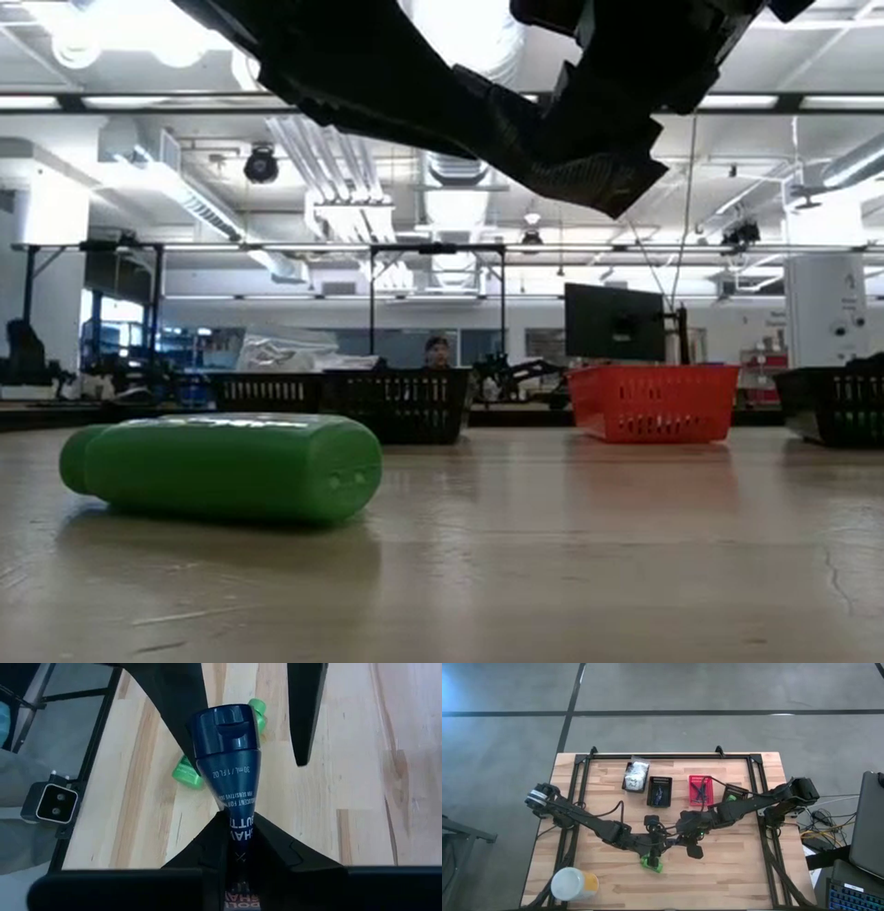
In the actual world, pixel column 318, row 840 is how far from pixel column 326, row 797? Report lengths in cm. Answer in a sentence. From pixel column 318, row 840 to pixel column 326, row 797 it is 4.4cm.
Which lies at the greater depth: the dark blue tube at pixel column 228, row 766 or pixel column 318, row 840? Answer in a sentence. Of the two, the dark blue tube at pixel column 228, row 766 and pixel column 318, row 840, the farther is pixel column 318, row 840.
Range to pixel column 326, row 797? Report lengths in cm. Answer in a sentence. Seen from the camera, pixel column 326, row 797 lies at a depth of 22.8cm.
